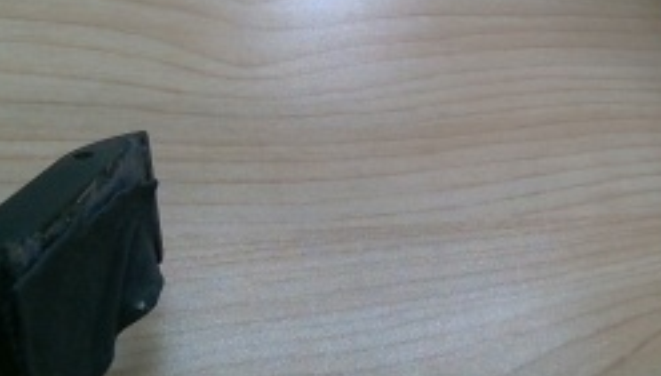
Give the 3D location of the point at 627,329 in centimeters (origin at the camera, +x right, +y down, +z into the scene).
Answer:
(7.2, 3.4, 13.7)

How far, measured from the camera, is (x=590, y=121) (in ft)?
0.59

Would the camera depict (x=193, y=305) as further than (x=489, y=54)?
No

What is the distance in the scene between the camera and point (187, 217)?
0.420 ft

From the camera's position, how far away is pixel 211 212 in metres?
0.13

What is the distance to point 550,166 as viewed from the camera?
16.3 cm

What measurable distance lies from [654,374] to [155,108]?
5.25 inches

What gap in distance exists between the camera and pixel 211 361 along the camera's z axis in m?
0.11

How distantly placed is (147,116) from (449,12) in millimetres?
108

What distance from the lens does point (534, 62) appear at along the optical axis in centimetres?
18.9

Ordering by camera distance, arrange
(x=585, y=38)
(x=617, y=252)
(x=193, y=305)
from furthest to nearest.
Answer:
(x=585, y=38) → (x=617, y=252) → (x=193, y=305)

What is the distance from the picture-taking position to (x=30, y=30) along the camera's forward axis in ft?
0.48

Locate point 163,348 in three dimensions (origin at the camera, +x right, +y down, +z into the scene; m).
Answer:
(-0.031, 0.030, 0.112)

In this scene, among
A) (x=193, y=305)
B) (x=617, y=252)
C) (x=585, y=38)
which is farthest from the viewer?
(x=585, y=38)

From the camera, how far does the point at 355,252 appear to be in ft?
0.43

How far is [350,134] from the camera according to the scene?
152mm

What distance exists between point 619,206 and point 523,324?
54 mm

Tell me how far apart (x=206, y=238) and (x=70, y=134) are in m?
0.04

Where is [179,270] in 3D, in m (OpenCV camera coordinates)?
(-0.030, 0.017, 0.121)

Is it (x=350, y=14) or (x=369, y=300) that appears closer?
(x=369, y=300)

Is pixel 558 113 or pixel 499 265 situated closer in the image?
pixel 499 265

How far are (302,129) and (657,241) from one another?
0.336 feet

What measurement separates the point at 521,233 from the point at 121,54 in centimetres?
11.2
